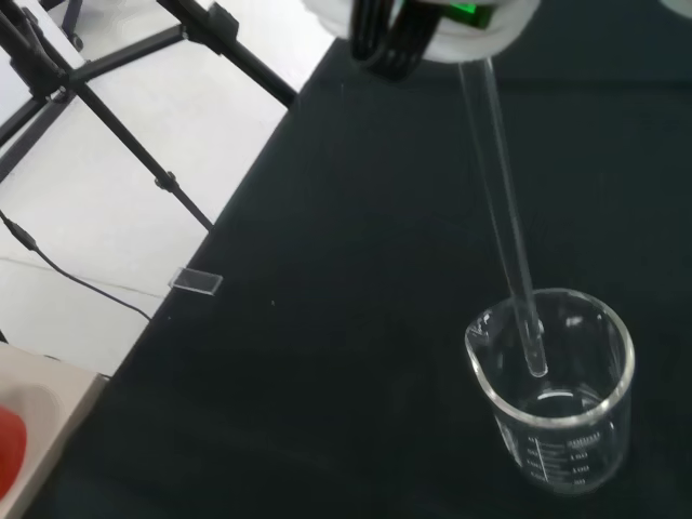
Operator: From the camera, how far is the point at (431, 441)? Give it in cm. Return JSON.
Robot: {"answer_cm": 39.0}
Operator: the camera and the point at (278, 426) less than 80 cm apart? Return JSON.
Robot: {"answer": true}
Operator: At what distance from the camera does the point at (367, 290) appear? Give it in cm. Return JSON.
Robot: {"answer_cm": 47.4}
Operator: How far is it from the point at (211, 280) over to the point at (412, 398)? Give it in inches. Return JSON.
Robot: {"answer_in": 8.0}
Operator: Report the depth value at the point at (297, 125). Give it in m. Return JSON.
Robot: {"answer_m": 0.615}
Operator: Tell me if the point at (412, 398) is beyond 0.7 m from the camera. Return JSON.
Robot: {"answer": false}
